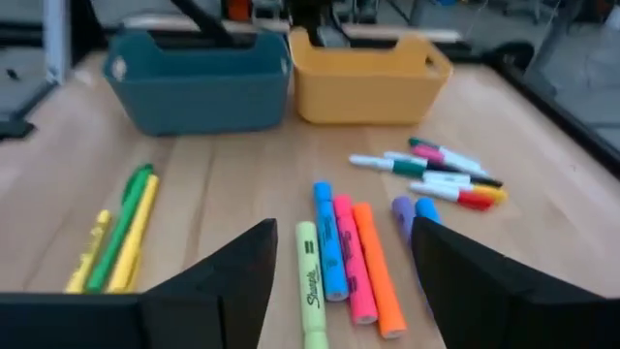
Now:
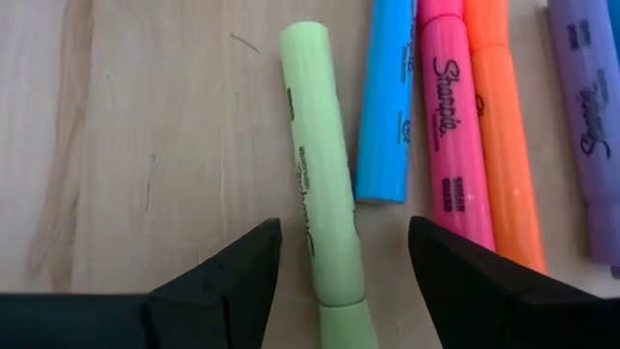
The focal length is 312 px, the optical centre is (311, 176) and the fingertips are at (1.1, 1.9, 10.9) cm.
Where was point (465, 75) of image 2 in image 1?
[354, 237]
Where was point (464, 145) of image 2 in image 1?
[356, 265]
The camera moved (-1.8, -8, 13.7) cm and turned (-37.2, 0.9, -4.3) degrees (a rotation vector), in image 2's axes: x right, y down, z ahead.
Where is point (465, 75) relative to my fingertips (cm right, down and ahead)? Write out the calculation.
Match in image 1: (354, 237)
Lens distortion: small
Corrected for the turn = (354, 237) rotated by (37.2, -0.9, 4.3) degrees = (356, 27)
Parallax in x = 356 - 465 = -109 px
Pixels from centre = 356 - 311 = 45 px
Depth = (focal length · move right - pixels from centre · move ahead) / parallax = (312 · (-1.8) - 45 · 13.7) / (-109) = (-561.6 - 616.5) / (-109) = -1178.1 / (-109) = 10.8 cm
Right of the camera = (x - centre x) · depth / focal length = (465 - 311) · 10.8 / 312 = 5.3 cm
Down from the camera = (y - centre y) · depth / focal length = (75 - 176) · 10.8 / 312 = -3.5 cm
From the fingertips = (right, down, depth) - fingertips = (5.3, -3.5, 10.8) - (1.1, 1.9, 10.9) = (4.2, -5.4, -0.1) cm
Between the fingers? no
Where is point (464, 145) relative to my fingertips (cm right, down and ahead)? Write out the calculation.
Match in image 1: (356, 265)
Lens distortion: small
Corrected for the turn = (356, 265) rotated by (37.2, -0.9, 4.3) degrees = (353, 58)
Parallax in x = 353 - 464 = -111 px
Pixels from centre = 353 - 311 = 42 px
Depth = (focal length · move right - pixels from centre · move ahead) / parallax = (312 · (-1.8) - 42 · 13.7) / (-111) = (-561.6 - 575.4) / (-111) = -1137 / (-111) = 10.2 cm
Right of the camera = (x - centre x) · depth / focal length = (464 - 311) · 10.2 / 312 = 5.0 cm
Down from the camera = (y - centre y) · depth / focal length = (145 - 176) · 10.2 / 312 = -1.0 cm
From the fingertips = (right, down, depth) - fingertips = (5.0, -1.0, 10.2) - (1.1, 1.9, 10.9) = (3.9, -2.9, -0.7) cm
Between the fingers? no
